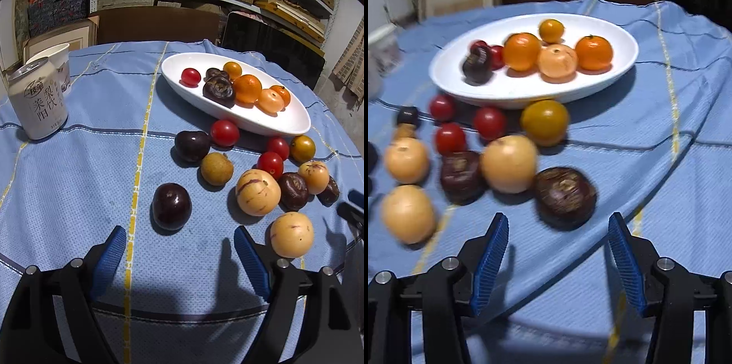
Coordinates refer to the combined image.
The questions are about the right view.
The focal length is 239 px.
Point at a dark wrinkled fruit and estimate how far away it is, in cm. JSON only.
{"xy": [565, 191], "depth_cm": 14.4}
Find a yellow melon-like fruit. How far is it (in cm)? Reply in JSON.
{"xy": [408, 213], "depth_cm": 13.0}
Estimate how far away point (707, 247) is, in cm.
12.9
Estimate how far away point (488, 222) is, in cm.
15.6
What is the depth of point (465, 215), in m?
0.159
